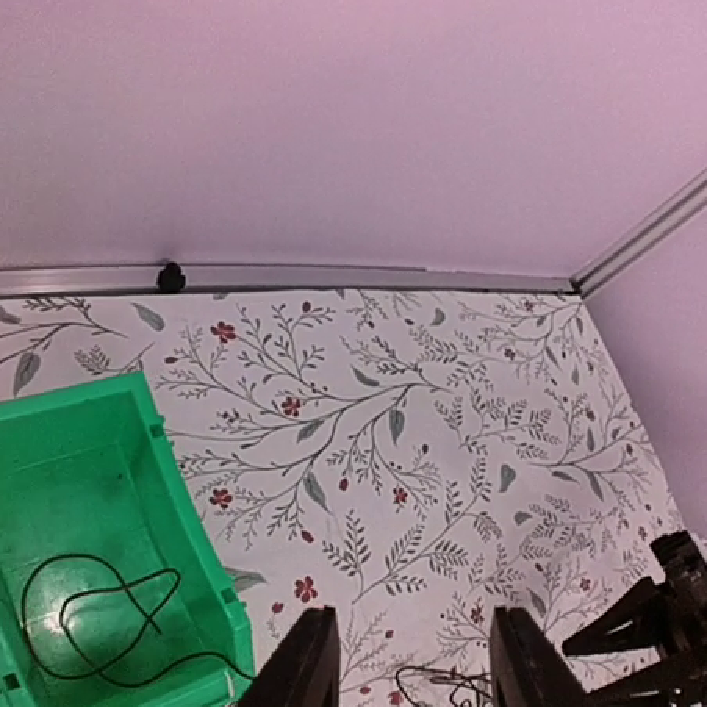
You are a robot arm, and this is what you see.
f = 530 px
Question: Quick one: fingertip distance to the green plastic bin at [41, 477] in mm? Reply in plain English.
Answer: 276 millimetres, roughly.

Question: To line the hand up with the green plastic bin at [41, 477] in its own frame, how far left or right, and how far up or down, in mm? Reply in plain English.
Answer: Move 222 millimetres left and 87 millimetres down.

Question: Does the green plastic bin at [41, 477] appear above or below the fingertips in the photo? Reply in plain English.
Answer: The green plastic bin at [41, 477] appears above the fingertips in the photo.

